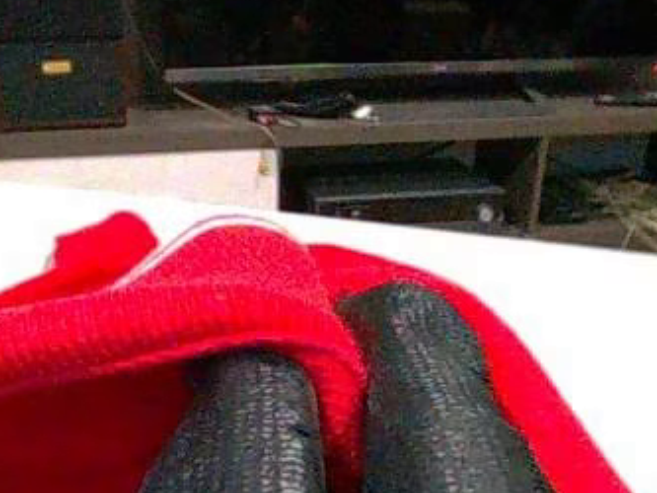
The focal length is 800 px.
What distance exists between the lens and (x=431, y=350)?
7.8cm

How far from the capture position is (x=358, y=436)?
7.4 cm

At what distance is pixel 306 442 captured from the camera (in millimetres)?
64

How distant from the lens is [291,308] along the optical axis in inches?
2.93

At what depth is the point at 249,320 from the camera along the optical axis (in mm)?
72

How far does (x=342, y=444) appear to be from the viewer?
0.073 metres

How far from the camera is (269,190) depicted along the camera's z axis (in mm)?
1414

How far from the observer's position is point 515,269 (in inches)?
24.23
